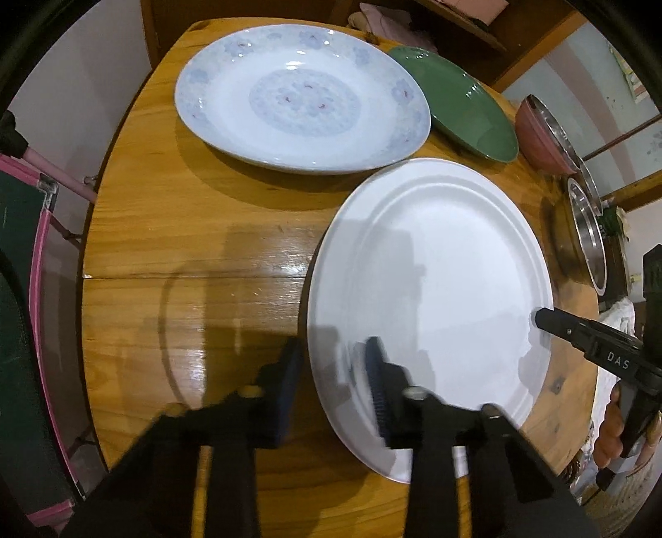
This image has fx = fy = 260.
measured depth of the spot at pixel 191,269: 110 millimeters.
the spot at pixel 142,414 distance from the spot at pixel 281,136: 167 millimeters.
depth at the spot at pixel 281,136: 125 millimeters.
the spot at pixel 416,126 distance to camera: 129 millimeters.
